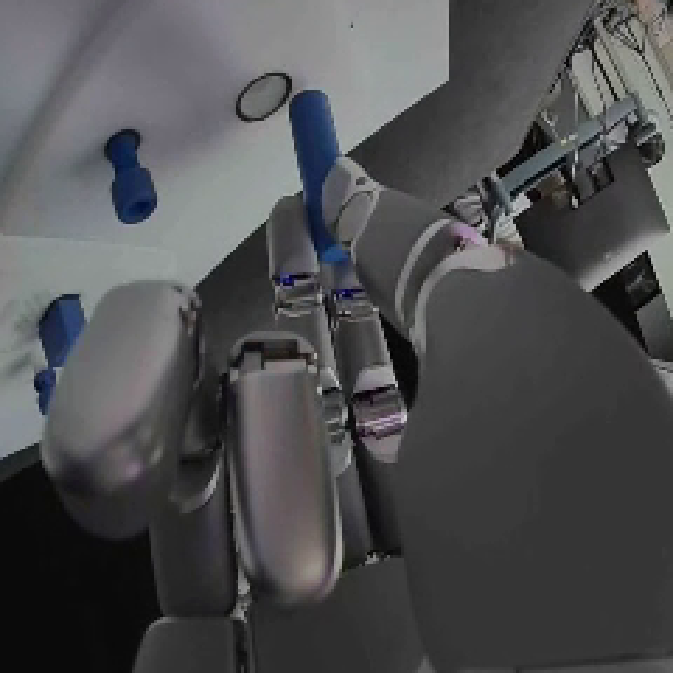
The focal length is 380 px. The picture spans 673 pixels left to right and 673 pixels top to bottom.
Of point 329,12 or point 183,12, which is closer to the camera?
point 183,12

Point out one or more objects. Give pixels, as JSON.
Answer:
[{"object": "blue peg", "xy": [312, 147]}]

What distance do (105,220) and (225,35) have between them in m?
0.075

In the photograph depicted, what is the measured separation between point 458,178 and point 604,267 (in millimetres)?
1067

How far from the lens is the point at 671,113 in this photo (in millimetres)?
1796

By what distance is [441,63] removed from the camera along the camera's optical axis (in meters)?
0.183

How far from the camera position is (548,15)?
183 mm

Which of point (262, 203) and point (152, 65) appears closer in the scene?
point (152, 65)

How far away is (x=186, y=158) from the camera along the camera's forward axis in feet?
0.441

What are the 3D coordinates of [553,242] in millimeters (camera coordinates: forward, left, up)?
(1205, -786, 284)

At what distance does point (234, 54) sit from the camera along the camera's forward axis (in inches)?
4.08

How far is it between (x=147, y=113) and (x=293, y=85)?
0.056 meters

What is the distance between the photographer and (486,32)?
17.9 cm

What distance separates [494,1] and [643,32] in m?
3.042

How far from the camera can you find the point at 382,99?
188 millimetres

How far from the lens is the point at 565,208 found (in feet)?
3.882

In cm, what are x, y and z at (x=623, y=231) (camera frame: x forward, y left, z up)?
(109.7, -104.9, 32.4)

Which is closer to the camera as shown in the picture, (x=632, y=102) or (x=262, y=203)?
(x=262, y=203)
